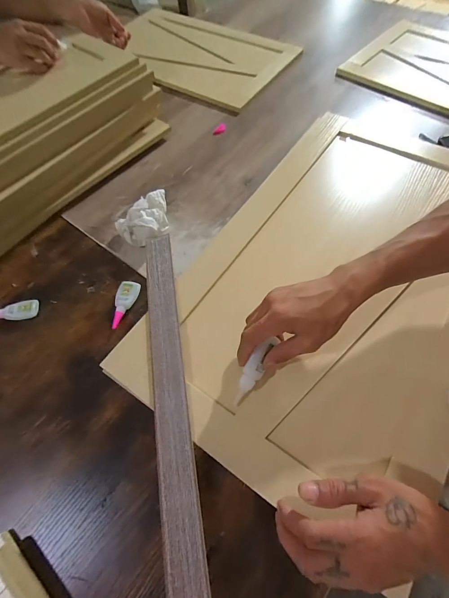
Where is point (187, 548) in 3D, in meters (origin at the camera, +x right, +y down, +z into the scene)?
(-0.036, 0.240, 0.287)

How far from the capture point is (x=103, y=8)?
0.716 meters

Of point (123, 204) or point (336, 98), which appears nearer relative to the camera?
point (123, 204)

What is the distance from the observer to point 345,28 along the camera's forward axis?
115.9 centimetres

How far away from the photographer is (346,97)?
873mm

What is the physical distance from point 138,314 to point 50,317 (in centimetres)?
16.6

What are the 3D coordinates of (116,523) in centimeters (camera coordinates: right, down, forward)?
(-14.5, 30.4, 40.4)

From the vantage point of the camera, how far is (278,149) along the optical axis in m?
0.779

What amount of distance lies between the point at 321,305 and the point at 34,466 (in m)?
0.472

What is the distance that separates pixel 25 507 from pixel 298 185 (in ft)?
2.102

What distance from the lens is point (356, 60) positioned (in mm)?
904

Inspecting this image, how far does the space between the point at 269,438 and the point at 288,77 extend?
101.4 centimetres

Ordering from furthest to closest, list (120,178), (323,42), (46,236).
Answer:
(323,42) > (120,178) > (46,236)

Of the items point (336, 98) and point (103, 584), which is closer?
point (103, 584)

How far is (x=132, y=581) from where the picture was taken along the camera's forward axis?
37.7cm

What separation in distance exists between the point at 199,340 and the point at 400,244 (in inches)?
10.13

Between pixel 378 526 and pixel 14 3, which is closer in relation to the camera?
pixel 378 526

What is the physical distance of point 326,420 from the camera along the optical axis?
0.341 metres

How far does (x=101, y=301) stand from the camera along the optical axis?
22.96 inches

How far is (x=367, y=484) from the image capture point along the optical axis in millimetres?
262

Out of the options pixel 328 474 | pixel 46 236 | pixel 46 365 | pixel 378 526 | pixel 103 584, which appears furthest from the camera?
pixel 46 236

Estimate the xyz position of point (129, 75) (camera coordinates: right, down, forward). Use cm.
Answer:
(-20.5, -48.6, 65.1)

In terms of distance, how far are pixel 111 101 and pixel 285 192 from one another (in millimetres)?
457
